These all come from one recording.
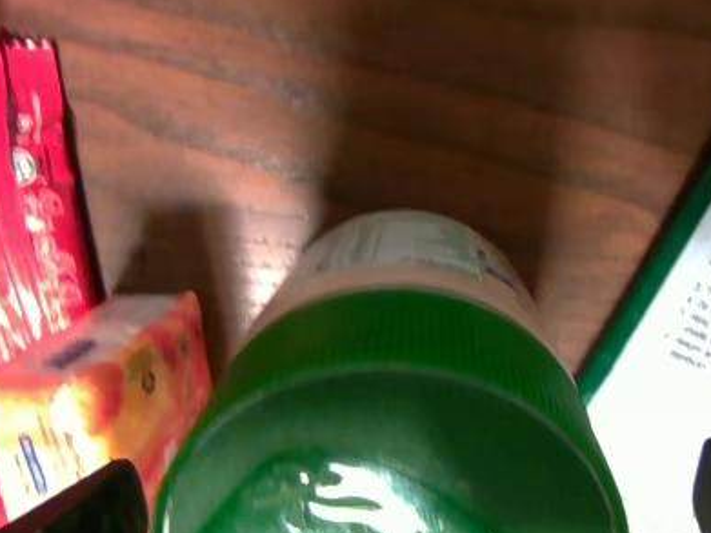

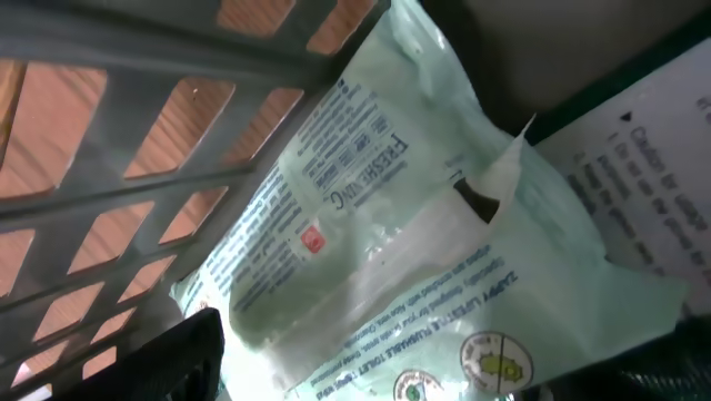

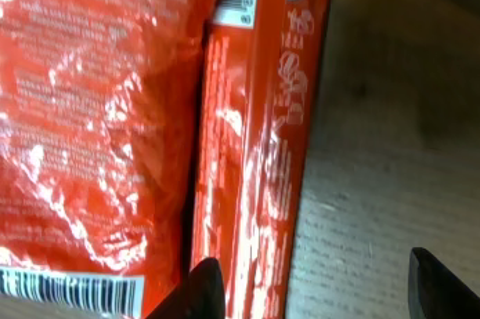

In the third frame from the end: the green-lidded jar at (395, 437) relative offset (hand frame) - left 0.1 cm, up 2.3 cm, back 1.2 cm
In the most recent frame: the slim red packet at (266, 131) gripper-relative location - left 1.0 cm, up 2.5 cm, forward 2.8 cm
